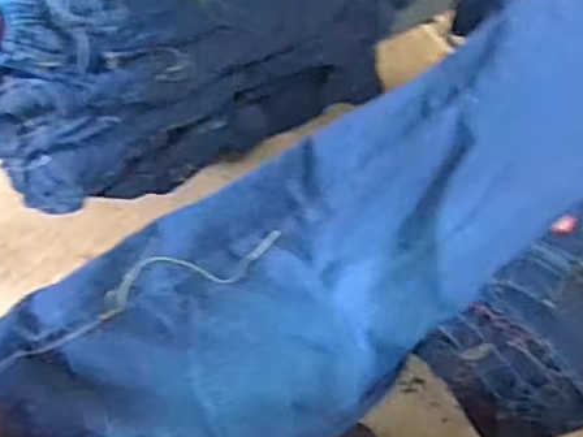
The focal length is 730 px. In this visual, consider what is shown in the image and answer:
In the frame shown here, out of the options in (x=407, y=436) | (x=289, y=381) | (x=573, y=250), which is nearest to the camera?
(x=289, y=381)

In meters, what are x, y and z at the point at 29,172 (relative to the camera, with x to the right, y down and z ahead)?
(-0.328, -0.055, 0.922)

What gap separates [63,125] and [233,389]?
49.3 centimetres

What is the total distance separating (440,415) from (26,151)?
98.6 centimetres

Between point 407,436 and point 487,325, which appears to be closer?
point 487,325

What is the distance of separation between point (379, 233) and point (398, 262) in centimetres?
2.3

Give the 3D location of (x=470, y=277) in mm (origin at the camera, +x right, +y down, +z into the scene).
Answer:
(118, 40, 477)

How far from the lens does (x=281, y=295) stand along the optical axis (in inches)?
19.51

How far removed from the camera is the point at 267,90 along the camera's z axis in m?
1.149

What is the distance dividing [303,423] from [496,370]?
43.3 centimetres

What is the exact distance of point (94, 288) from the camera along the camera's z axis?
47.8cm

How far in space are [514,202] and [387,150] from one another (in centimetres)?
9.1

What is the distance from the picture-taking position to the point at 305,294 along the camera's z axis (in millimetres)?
495

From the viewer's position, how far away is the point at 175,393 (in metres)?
0.473

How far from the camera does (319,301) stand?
49.3 cm

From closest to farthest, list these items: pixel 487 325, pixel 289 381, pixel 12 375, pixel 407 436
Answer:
pixel 12 375, pixel 289 381, pixel 487 325, pixel 407 436

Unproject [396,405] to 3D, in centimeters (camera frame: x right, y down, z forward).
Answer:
(21.7, 39.0, 147.2)

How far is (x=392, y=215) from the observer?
484 mm

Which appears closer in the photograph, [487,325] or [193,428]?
[193,428]

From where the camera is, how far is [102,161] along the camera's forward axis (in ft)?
2.935

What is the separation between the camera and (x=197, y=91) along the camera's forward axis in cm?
95.2

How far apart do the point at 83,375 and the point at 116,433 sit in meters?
0.044
